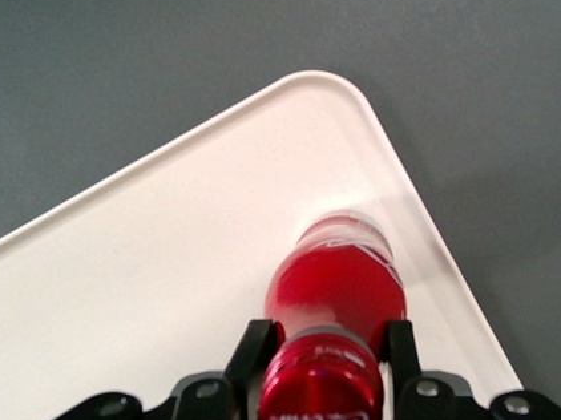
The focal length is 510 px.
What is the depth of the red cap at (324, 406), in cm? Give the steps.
Physical span: about 2.6 cm
Opposite edges: (259, 406), (382, 406)
Apparent span = 382 - 259 = 123 px
Depth = focal length * physical span / apparent span = 510 * 2.6 / 123 = 10.8 cm
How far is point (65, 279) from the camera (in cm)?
29.7
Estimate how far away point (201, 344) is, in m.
0.296
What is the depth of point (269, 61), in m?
0.286
